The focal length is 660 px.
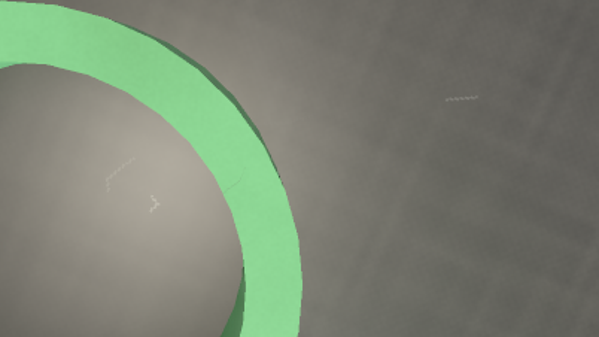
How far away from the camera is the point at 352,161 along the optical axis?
0.14 metres

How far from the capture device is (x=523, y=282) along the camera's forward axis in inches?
5.61

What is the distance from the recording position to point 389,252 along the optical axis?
0.14m

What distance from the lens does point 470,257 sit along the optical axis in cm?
14.0

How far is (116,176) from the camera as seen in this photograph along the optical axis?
131 millimetres

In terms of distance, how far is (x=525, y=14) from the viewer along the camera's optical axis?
13.3cm

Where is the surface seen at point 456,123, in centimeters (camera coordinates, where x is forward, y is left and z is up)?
(13.6, -3.2, 0.9)

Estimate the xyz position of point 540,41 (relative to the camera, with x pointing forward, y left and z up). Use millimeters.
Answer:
(134, -48, 25)

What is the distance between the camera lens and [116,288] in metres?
0.13

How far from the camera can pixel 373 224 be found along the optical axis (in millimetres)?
137

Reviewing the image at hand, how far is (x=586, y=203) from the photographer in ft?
0.46
